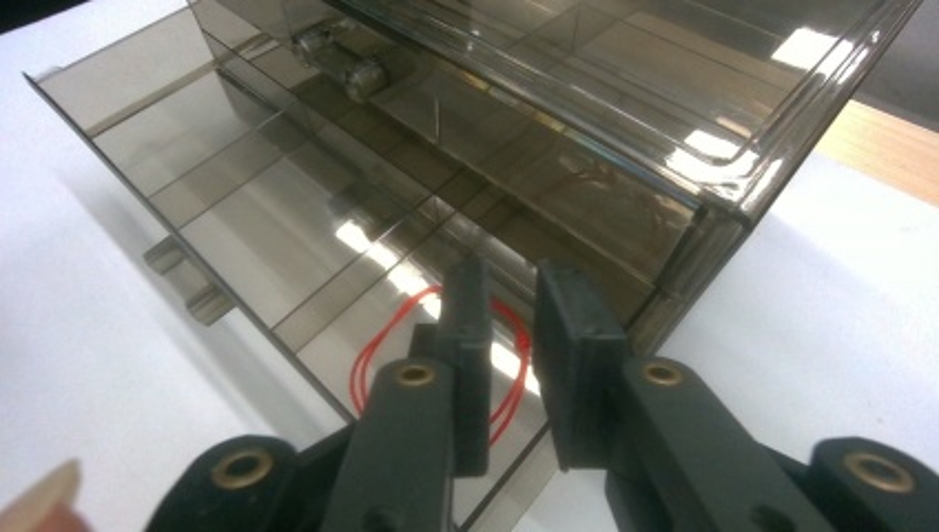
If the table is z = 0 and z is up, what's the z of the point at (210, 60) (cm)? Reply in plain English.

Relative to the table, the height of the point at (210, 60) is 3.4 cm.

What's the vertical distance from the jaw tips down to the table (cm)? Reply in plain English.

To bring its tips level with the table, the hand must descend 7.5 cm.

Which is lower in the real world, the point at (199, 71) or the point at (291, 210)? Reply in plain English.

Of the point at (199, 71) and the point at (291, 210), the point at (291, 210) is lower.

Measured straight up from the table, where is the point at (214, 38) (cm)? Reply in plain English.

Measured up from the table, the point at (214, 38) is at 4.9 cm.

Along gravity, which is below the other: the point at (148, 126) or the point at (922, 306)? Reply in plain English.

The one that's lower is the point at (922, 306).

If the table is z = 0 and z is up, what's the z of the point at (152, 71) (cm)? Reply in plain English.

Relative to the table, the height of the point at (152, 71) is 4.5 cm.

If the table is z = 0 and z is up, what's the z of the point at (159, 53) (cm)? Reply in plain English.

Relative to the table, the height of the point at (159, 53) is 5.0 cm.

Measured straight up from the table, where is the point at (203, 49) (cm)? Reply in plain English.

Relative to the table, the height of the point at (203, 49) is 4.3 cm.

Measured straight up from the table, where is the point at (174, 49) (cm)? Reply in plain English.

Relative to the table, the height of the point at (174, 49) is 4.9 cm.

